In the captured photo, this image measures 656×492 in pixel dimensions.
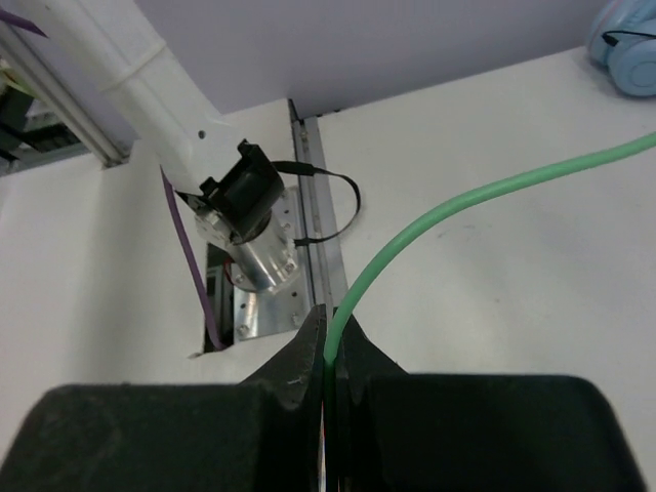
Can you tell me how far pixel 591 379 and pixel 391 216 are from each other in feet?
0.845

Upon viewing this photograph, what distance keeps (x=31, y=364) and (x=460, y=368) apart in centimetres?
49.0

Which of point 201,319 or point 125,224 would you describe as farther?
point 125,224

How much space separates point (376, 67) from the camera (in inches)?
23.96

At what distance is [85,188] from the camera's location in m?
0.634

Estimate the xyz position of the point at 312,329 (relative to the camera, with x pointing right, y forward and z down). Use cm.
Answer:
(-0.6, 11.5, 2.3)

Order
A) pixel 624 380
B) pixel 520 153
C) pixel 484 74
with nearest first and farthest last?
1. pixel 624 380
2. pixel 520 153
3. pixel 484 74

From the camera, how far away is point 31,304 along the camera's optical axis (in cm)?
52.6

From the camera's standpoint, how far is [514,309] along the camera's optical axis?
39.3 centimetres

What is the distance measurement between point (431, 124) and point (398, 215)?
0.160m

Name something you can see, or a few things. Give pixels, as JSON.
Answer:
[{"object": "cable", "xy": [460, 206]}]

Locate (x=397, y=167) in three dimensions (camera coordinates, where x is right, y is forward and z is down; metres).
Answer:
(0.083, 0.525, -0.106)

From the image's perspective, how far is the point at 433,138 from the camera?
1.766 feet

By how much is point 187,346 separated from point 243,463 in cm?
45.0

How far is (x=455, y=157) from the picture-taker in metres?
0.513

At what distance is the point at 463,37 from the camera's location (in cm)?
58.6

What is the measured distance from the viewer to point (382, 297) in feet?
1.409

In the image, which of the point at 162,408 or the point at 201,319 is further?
the point at 201,319
